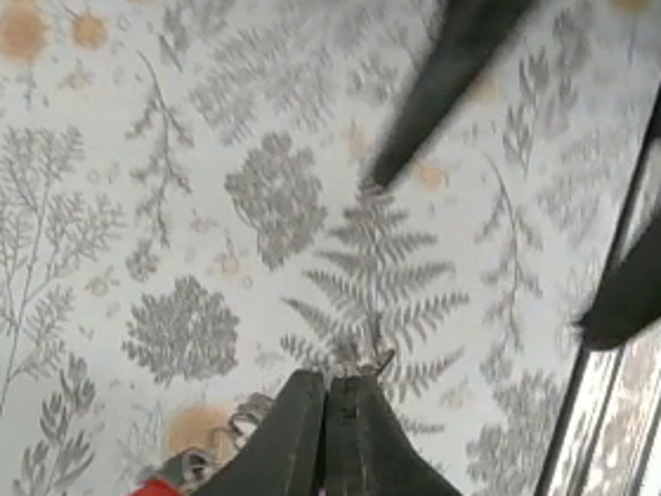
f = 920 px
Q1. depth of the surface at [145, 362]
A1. 50.0 cm or so.

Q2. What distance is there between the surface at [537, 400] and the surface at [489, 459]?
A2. It comes to 4.1 cm.

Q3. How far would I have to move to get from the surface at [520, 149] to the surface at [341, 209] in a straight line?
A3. Best guess: 10.7 cm.

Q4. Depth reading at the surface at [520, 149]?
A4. It's about 52.0 cm away.

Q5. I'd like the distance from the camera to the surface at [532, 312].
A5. About 50.7 cm from the camera.

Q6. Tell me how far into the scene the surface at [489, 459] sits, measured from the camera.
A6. The depth is 49.5 cm.

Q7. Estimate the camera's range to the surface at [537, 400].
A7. I'd estimate 50.0 cm.

